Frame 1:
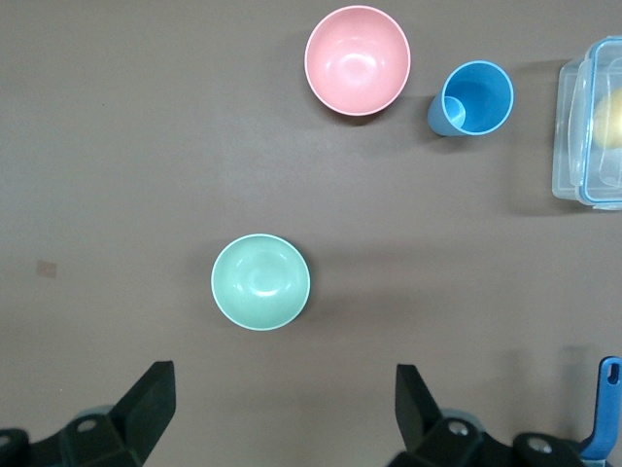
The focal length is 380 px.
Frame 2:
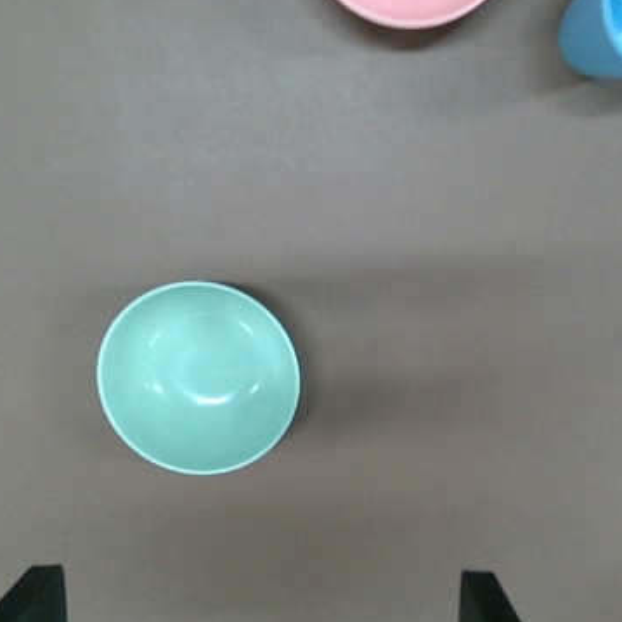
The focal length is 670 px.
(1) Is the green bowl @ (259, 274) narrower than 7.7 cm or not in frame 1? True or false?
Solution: False.
